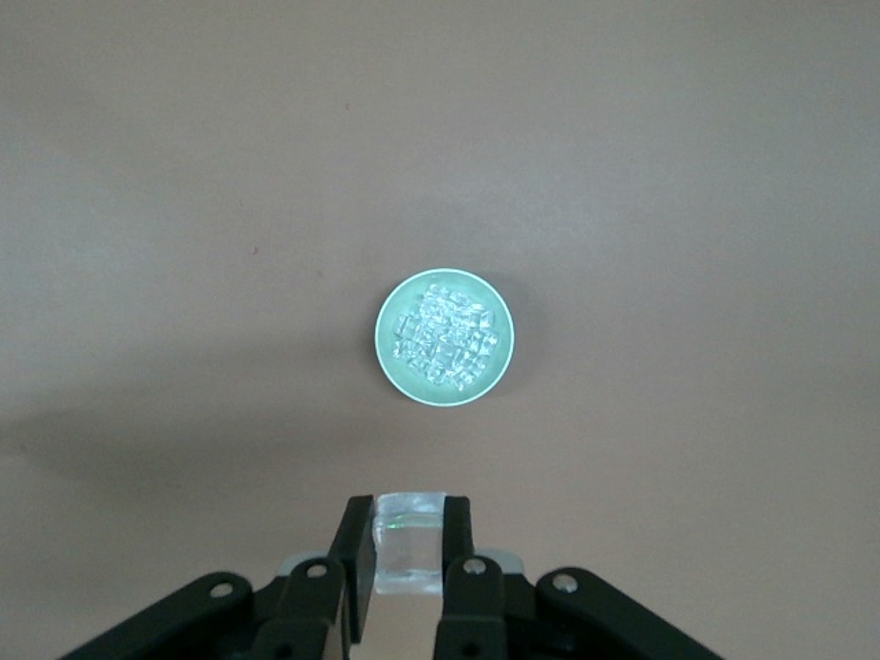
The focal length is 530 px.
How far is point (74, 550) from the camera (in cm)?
59.5
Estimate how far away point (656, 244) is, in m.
0.56
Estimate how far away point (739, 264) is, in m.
0.56
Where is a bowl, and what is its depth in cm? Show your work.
Position in the image: (404, 301)
Opposite edges: (444, 268), (444, 406)
Apparent size = 406 − 268 = 138 px
Real size ≈ 13.7 cm
Distance from the camera = focal length × real size ÷ apparent size = 530 × 13.7 ÷ 138 = 52.6 cm
